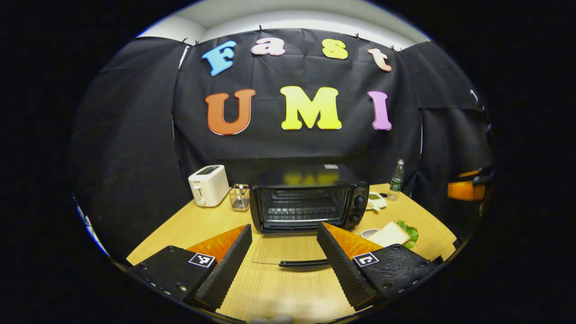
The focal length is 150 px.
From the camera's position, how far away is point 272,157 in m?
0.725

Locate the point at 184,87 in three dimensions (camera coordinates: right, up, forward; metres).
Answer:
(-0.631, 0.547, 0.595)

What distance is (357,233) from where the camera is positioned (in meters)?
0.355

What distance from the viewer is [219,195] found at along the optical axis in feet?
1.846

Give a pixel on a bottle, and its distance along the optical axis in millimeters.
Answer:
(396, 179), 474 millimeters

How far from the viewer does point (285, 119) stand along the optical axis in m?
0.701

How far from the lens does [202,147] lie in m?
0.709

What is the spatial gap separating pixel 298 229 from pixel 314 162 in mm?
434

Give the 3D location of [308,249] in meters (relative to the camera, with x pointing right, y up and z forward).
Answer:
(0.060, -0.257, 0.320)

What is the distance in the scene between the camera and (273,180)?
0.374 meters

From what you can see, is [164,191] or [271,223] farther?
[164,191]

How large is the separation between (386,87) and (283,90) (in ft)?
2.175

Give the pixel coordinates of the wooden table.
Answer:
[279, 288]

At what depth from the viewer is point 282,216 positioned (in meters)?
0.431

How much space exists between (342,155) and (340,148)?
0.043m

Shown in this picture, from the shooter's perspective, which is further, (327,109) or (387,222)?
(327,109)

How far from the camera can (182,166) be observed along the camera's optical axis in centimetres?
72.9

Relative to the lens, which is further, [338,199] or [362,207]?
[338,199]

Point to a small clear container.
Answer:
(240, 197)

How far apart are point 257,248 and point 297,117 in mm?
671

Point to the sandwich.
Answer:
(393, 233)
